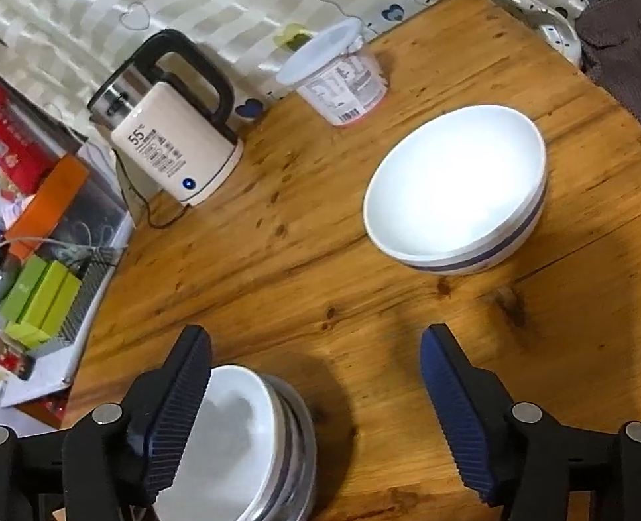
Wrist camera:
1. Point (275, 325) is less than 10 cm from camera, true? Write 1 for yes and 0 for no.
0
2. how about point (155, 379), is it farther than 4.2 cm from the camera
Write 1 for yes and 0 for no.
1
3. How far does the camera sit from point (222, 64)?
Along the camera's viewing axis, point (222, 64) is 59.3 cm out.
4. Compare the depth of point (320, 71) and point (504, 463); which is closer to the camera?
Between point (320, 71) and point (504, 463), the one that comes first in depth is point (504, 463).
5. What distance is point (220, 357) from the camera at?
The distance between the lens and point (220, 357) is 35.8 cm.
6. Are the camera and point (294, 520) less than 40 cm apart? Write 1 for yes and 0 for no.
1
